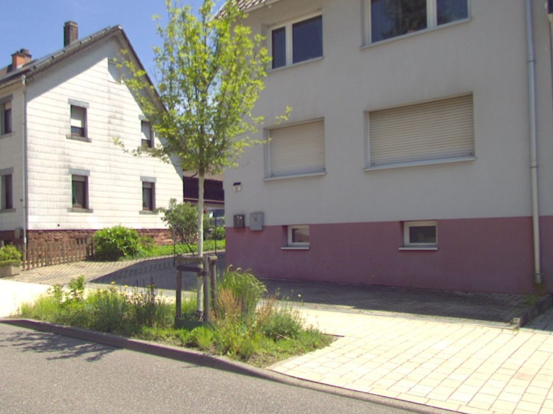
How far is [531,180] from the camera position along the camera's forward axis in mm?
10555

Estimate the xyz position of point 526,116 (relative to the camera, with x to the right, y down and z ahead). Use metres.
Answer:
(4.54, -1.63, 10.65)

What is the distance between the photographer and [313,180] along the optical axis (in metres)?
12.8

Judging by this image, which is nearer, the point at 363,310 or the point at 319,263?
the point at 363,310

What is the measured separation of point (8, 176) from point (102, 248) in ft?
20.3

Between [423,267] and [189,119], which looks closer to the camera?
[189,119]

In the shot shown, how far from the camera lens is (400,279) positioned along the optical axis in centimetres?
1168

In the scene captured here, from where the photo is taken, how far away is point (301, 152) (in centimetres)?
1332

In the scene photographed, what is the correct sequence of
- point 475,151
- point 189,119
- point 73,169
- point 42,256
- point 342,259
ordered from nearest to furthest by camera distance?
point 189,119
point 475,151
point 342,259
point 42,256
point 73,169

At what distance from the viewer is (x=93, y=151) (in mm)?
22088

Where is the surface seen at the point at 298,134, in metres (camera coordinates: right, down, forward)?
(0.50, -1.75, 13.28)

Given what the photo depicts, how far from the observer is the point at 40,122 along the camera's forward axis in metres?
19.8

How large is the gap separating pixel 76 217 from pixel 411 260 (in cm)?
1472

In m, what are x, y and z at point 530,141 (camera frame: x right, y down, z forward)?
(4.58, -1.17, 10.55)

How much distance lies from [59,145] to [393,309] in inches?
642

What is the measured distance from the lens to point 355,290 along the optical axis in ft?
37.6

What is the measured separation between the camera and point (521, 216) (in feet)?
34.8

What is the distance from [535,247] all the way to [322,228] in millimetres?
4201

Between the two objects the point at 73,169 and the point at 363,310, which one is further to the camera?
the point at 73,169

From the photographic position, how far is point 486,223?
35.7ft

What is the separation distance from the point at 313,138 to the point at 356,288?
3743 mm

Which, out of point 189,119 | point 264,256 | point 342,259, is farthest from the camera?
point 264,256

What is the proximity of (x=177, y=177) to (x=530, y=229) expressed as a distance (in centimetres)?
1909
